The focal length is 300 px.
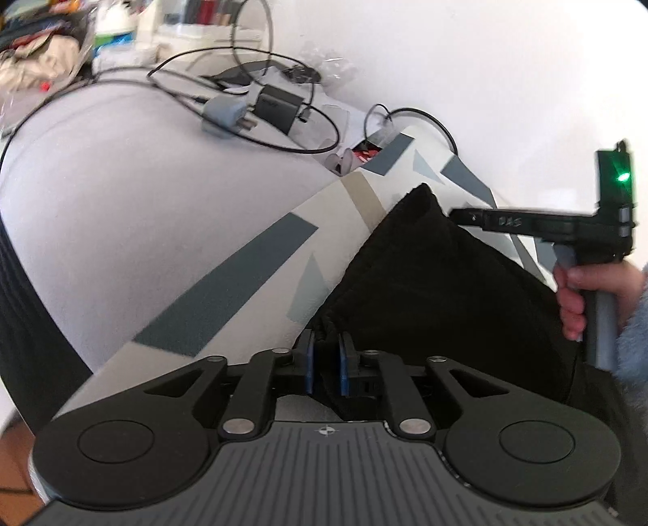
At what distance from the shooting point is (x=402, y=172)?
1.208ft

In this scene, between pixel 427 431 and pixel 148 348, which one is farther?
pixel 148 348

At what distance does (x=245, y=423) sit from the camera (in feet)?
0.198

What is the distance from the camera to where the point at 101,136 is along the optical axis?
197 millimetres

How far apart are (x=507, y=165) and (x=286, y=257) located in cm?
42.6

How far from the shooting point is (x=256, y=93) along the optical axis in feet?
1.176

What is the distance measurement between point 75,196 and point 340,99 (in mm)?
458

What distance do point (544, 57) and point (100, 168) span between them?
0.570 m

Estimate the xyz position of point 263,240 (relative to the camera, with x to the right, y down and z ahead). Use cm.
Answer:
(-4.2, -1.6, 19.5)

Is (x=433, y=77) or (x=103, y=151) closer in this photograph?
(x=103, y=151)

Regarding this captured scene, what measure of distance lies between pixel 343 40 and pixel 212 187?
1.342 ft

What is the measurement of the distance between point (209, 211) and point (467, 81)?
43.6cm

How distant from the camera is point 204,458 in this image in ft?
0.153

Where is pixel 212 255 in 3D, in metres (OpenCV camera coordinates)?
(-0.069, -0.006, 0.170)

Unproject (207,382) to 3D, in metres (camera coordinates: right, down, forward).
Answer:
(-0.033, 0.033, 0.075)

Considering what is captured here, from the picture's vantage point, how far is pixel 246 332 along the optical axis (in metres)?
0.156

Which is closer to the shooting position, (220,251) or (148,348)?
(148,348)

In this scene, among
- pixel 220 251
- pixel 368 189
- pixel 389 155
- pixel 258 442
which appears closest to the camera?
pixel 258 442

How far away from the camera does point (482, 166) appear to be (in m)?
0.442

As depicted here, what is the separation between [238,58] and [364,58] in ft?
0.713

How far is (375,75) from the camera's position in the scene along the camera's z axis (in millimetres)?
434

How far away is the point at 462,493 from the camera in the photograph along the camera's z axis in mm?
38

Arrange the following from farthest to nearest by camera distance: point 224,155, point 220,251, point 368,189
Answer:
point 368,189 > point 224,155 > point 220,251
